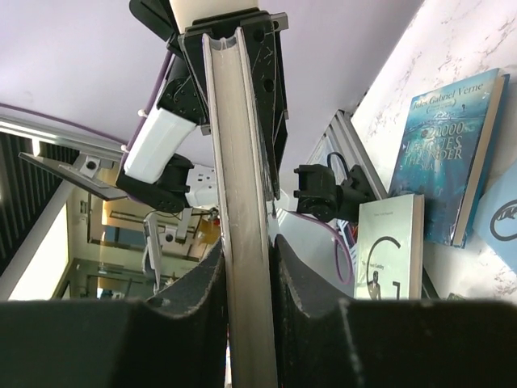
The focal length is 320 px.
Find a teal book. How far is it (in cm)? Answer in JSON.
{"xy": [446, 151], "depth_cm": 40.9}
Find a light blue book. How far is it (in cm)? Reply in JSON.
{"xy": [496, 216], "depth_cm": 34.9}
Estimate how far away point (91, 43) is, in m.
0.671
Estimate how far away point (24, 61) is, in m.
0.690
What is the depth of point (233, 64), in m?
0.124
